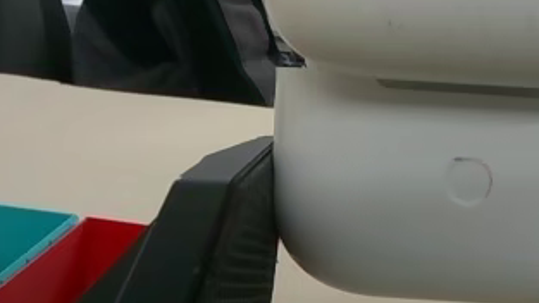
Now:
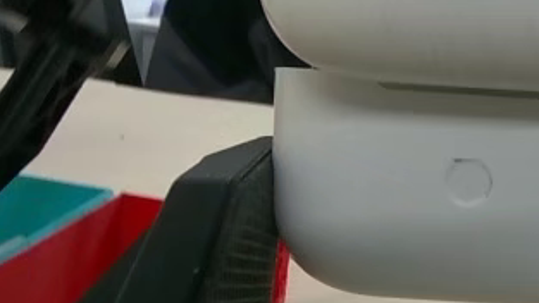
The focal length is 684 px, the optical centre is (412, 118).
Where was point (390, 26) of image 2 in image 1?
moved
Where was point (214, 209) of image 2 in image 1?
on the gripper
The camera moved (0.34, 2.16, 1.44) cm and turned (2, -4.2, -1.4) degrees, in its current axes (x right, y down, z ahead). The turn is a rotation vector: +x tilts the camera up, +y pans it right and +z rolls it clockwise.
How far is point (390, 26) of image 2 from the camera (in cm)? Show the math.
Same point in image 1: it moved, so can't triangulate
Depth ≈ 7.5 cm
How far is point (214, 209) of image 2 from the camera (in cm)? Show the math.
Same point in image 1: it moves with the camera, so can't triangulate
Depth ≈ 7.3 cm
